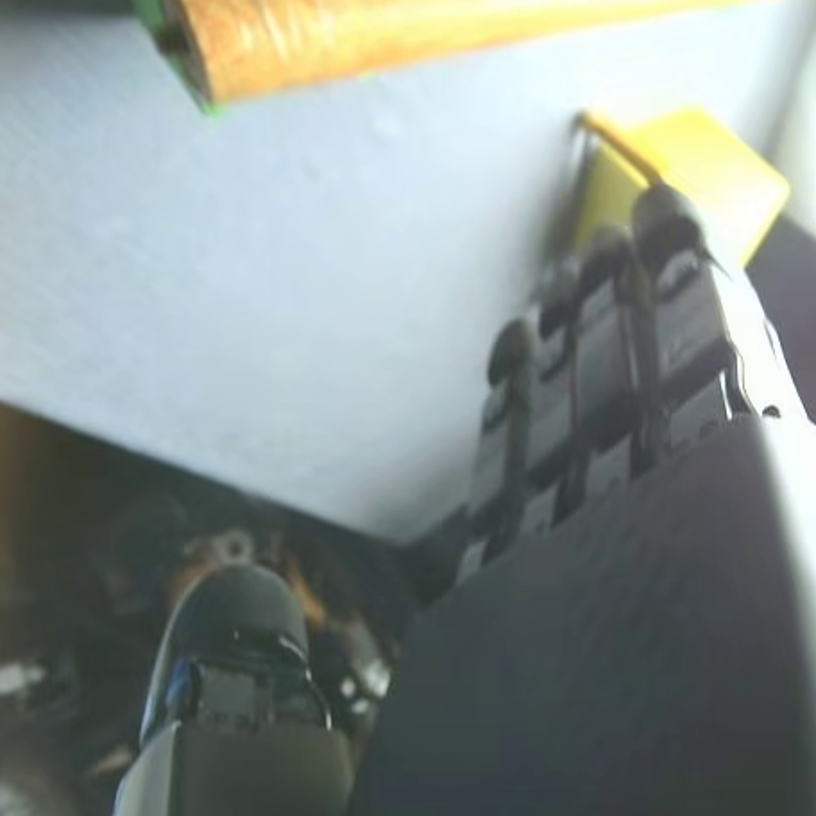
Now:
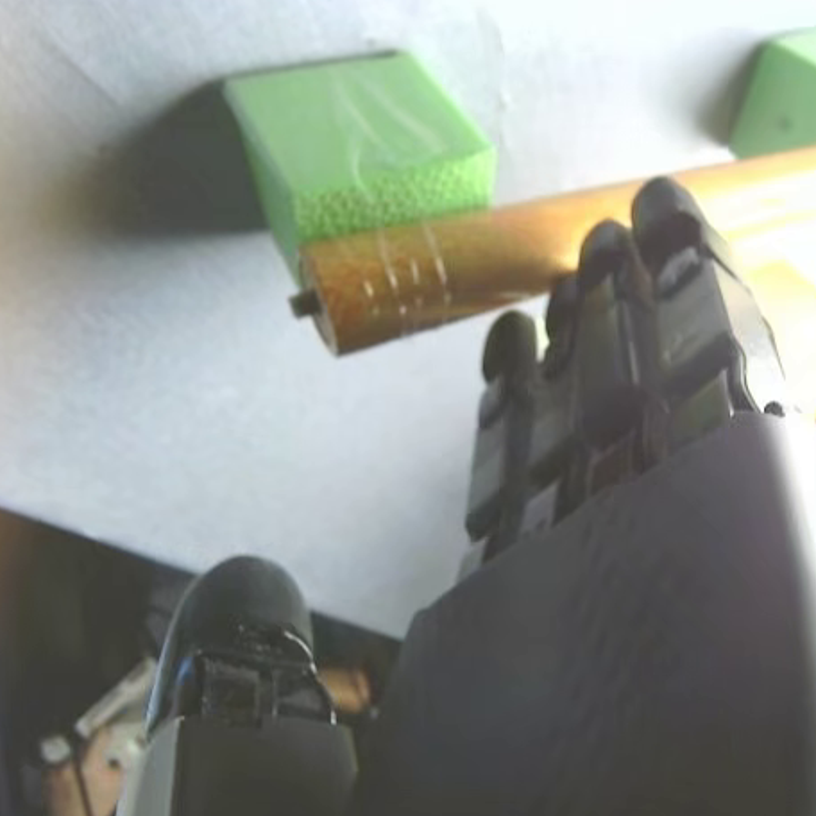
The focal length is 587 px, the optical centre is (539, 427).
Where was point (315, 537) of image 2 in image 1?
[242, 408]
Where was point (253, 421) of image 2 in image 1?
[152, 261]
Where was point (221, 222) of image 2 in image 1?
[82, 3]
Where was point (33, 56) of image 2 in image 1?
out of view
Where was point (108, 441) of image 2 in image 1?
out of view
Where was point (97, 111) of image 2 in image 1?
out of view
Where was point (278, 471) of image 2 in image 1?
[189, 325]
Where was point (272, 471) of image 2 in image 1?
[183, 325]
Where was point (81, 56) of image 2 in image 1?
out of view
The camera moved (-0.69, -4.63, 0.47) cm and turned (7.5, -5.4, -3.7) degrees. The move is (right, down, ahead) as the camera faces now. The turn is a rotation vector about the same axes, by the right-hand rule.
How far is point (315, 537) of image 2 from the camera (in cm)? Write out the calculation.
In image 1: (242, 408)
Lens distortion: small
With the camera's turn undone = (242, 408) rotated by (-7.5, 5.4, 3.7) degrees = (307, 468)
Disparity in y = 468 - 537 = -69 px
Pixels from centre = 468 - 427 = 41 px
Depth = (focal length * move down - pixels from centre * move ahead) / disparity = (587 * (-4.63) - 41 * 0.47) / (-69) = (-2717.81 - 19.27) / (-69) = -2737.08 / (-69) = 39.7 cm
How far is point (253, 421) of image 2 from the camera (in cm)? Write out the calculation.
In image 1: (152, 261)
Lens distortion: small
With the camera's turn undone = (152, 261) rotated by (-7.5, 5.4, 3.7) degrees = (245, 327)
Disparity in y = 327 - 421 = -94 px
Pixels from centre = 327 - 427 = -100 px
Depth = (focal length * move down - pixels from centre * move ahead) / disparity = (587 * (-4.63) - (-100) * 0.47) / (-94) = (-2717.81 - (-47)) / (-94) = -2670.81 / (-94) = 28.4 cm
